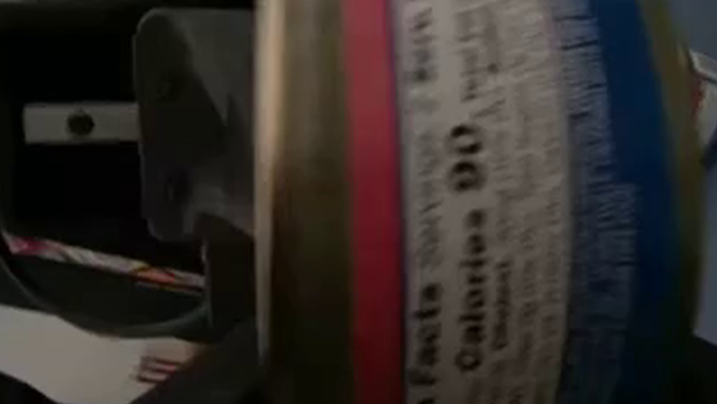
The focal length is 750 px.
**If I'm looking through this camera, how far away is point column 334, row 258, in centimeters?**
Approximately 6.9 centimeters

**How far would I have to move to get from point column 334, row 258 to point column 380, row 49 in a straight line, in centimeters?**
Approximately 2.0 centimeters

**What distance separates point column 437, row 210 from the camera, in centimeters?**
Approximately 6.9 centimeters

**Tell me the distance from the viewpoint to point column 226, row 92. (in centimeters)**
Approximately 15.9 centimeters

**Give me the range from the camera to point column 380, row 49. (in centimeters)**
Approximately 7.1 centimeters

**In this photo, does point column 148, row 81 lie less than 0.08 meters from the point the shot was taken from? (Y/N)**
N

